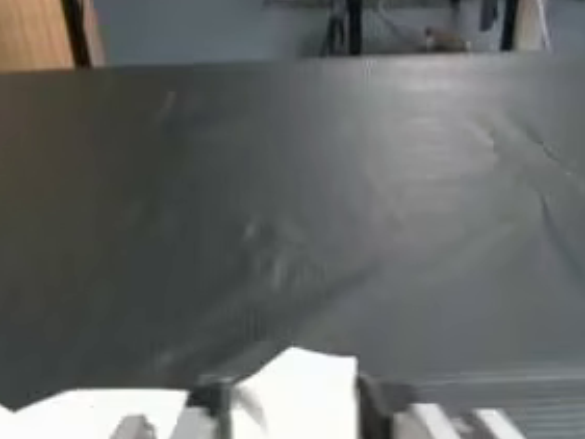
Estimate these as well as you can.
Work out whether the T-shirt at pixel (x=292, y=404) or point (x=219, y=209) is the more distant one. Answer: Point (x=219, y=209)
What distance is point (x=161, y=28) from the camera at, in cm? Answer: Around 309.0 centimeters
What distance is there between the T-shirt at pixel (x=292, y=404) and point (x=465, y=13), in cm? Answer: Around 306.2 centimeters
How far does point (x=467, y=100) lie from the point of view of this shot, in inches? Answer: Around 16.2 inches
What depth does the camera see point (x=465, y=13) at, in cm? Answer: Around 305.1 centimeters
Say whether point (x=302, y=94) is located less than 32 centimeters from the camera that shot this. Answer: No
